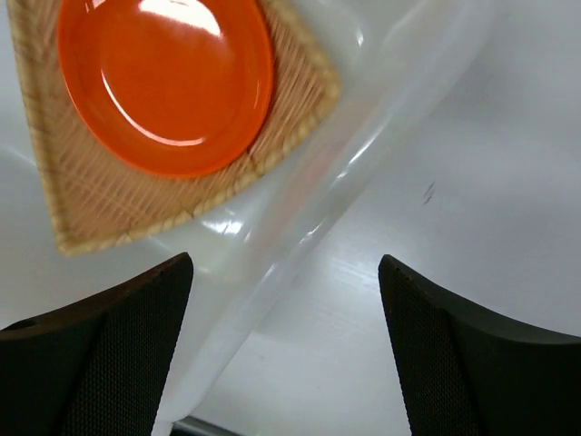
**Question:** The gripper must shift which way to line up with the orange plate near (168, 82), left or right?
**Answer:** Left.

**Question:** Estimate the camera's range to the orange plate. A rough figure will do.
**Answer:** About 24cm.

**Question:** What lateral offset separates the basket tray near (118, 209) from the gripper's fingertips? A rough figure will do.
**Answer:** Left: 13cm.

**Question:** How far does the hand have to reach forward to get level with the basket tray? A rough figure will do.
**Answer:** About 9cm.

